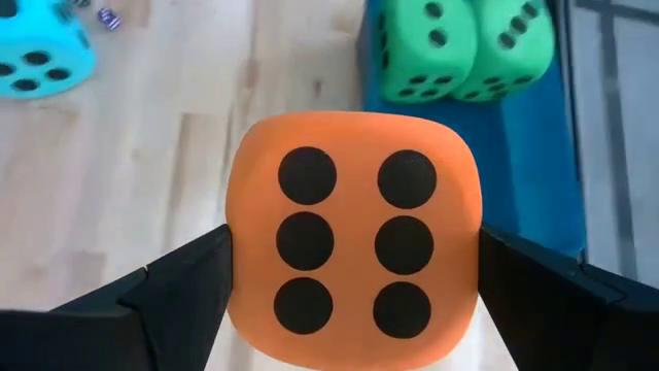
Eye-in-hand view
- Pulling a string tight with the teal dice at x=465, y=49 as the anchor and the orange-red die at x=355, y=209 as the far end, which way does it stretch in the image, left or right?
- Left.
- If I widen the canvas only on the side opposite where the teal dice at x=465, y=49 lies relative to the gripper, do I extend the right or left edge?
- Left.
- If rows were numbered upward starting from the bottom edge, which of the green die at x=426, y=27 or the orange-red die at x=355, y=209 would be in a lower-numbered row?
- The orange-red die.
- Suppose someone stood far beyond both objects, looking straight back toward the camera. Which would be farther from them, the orange-red die at x=355, y=209 or the teal dice at x=465, y=49?
- The orange-red die.
